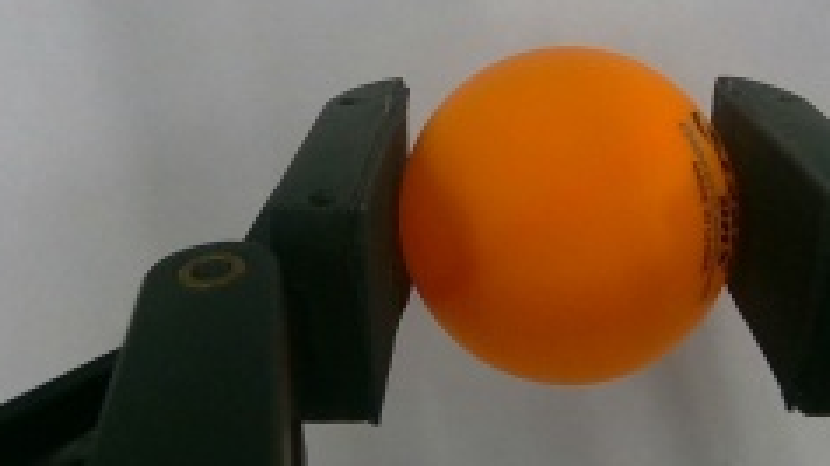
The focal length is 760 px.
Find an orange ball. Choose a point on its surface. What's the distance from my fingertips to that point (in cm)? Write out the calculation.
Where the fingertips would meet: at (566, 201), depth: about 11.2 cm
Orange ball: at (565, 197), depth: about 8.6 cm
Ahead = object depth - fingertip depth = 8.6 - 11.2 = -2.6 cm
Right of the fingertips: about -0.2 cm
Down from the fingertips: about -0.2 cm
Total distance = sqrt(ahead^2 + right^2 + down^2) = sqrt((-2.6)^2 + (-0.2)^2 + (-0.2)^2) = 2.6 cm
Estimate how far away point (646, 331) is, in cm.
8.8
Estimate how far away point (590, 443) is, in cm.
13.3
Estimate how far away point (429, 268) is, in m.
0.092
